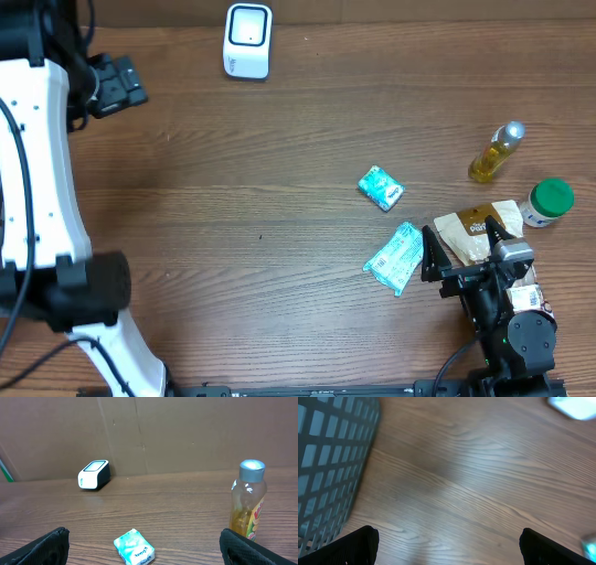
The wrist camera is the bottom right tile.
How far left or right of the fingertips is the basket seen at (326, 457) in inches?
For the basket seen at (326, 457): 6.1 inches left.

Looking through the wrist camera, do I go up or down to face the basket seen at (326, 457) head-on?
Move the hand up.

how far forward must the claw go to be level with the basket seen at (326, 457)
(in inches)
4.4 inches forward.

